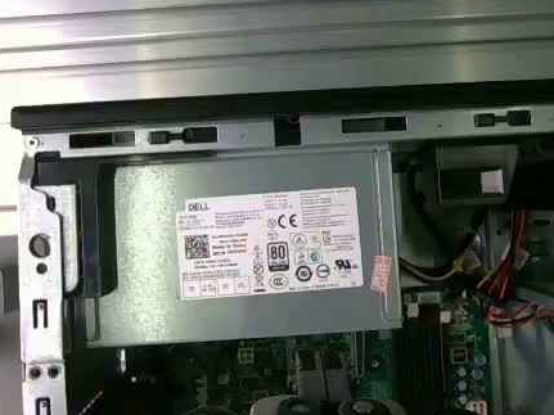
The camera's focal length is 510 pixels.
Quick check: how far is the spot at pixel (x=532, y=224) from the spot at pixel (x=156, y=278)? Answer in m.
around 0.273 m
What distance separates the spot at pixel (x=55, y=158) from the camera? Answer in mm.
around 208 mm
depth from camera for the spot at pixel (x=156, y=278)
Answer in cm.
around 21.7 cm
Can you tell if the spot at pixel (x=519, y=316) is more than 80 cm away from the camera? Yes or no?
no
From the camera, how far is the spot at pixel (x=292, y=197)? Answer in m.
around 0.217 m
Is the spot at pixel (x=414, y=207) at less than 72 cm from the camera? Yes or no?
yes
